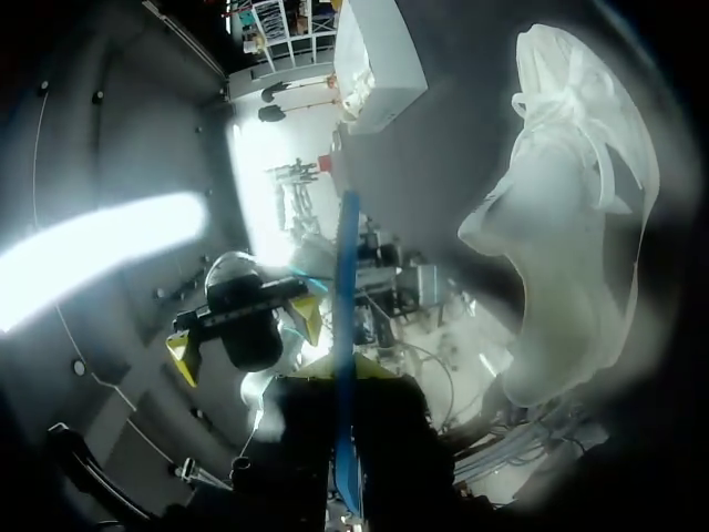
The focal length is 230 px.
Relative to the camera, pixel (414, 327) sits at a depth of 332.9 cm.
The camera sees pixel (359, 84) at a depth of 38.8 cm.
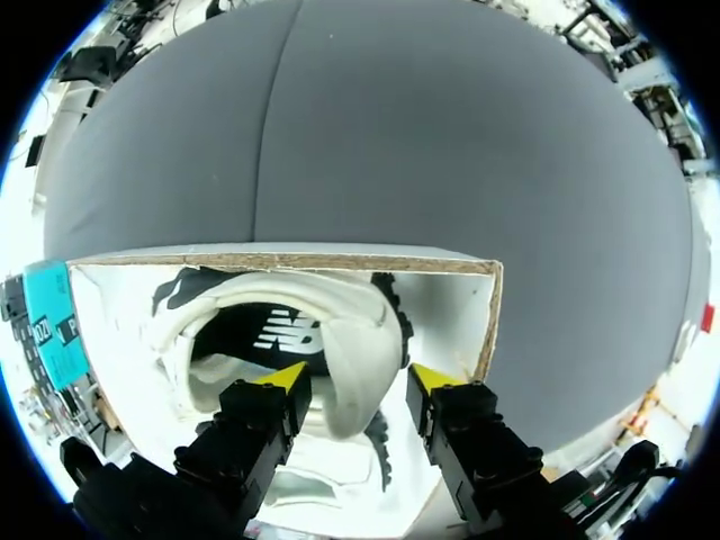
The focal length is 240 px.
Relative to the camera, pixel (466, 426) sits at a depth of 6.2 cm.
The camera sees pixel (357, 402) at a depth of 9.3 cm.
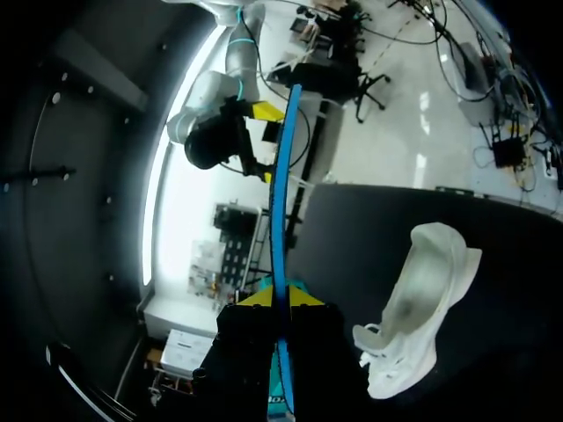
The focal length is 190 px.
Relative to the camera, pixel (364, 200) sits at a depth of 44.5 cm.
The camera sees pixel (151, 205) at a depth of 241.9 cm.
